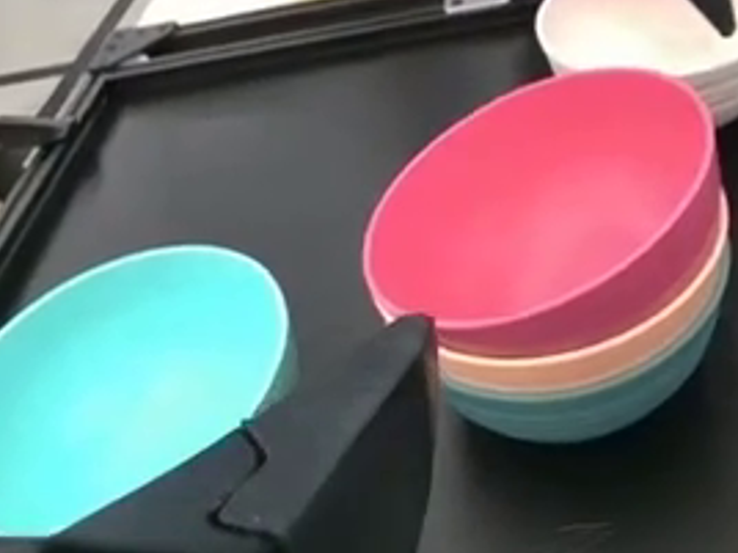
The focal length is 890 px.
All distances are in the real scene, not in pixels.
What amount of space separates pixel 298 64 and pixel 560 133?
0.345 metres

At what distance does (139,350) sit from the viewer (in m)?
0.470

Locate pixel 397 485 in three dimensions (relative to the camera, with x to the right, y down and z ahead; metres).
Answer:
(0.003, 0.020, 0.089)

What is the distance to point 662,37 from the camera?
0.534 m

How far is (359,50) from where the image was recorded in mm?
697

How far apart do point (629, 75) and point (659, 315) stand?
119mm

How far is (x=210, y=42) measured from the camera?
0.763 metres

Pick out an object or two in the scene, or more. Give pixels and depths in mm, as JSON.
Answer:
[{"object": "magenta bowl", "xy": [549, 224], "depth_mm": 417}]

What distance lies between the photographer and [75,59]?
2.956 m

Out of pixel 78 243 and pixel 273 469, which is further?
pixel 78 243

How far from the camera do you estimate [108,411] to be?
46.2cm

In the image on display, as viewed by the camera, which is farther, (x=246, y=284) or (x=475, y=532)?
(x=246, y=284)

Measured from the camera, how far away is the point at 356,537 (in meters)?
0.078

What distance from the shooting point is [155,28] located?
0.795 metres

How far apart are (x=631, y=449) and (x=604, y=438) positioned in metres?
0.014

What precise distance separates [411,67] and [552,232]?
28.2cm

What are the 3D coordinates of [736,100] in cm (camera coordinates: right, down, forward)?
(20.2, -9.7, 46.0)

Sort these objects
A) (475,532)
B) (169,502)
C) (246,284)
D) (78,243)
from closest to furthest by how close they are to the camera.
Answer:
(169,502), (475,532), (246,284), (78,243)
